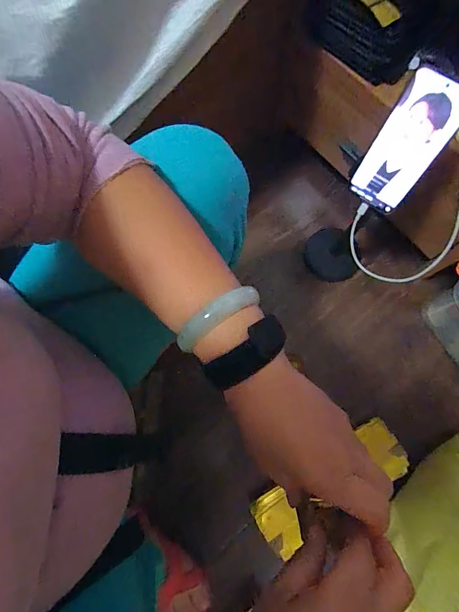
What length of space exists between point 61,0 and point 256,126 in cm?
35.8

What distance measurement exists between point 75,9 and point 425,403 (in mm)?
739

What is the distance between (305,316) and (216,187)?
438 millimetres

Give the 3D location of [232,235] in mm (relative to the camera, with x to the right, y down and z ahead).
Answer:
(4, -73, 352)

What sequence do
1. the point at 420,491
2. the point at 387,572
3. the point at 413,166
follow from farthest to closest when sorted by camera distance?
1. the point at 420,491
2. the point at 413,166
3. the point at 387,572

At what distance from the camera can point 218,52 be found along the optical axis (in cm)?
42.5

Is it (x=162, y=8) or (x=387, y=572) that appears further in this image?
(x=162, y=8)

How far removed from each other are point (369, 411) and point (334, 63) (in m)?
0.58

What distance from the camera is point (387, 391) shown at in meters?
0.62

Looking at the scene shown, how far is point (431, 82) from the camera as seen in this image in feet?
1.21

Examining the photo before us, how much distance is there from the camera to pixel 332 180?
0.74 meters

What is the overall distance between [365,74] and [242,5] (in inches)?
8.66

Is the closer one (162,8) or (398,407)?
(162,8)

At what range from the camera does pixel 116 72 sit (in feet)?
1.22

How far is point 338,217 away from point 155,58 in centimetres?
54.9

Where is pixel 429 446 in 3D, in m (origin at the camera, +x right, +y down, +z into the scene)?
(0.373, 0.262, 0.612)

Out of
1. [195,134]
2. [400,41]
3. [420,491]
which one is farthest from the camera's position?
[420,491]

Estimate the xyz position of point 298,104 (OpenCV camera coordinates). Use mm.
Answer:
(118, -340, 571)

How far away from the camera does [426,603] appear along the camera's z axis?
47.7 cm

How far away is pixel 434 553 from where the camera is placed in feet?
1.64

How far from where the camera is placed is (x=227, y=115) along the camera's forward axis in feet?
1.82

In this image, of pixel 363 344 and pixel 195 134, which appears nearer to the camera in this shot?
pixel 195 134

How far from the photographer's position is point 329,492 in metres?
0.21
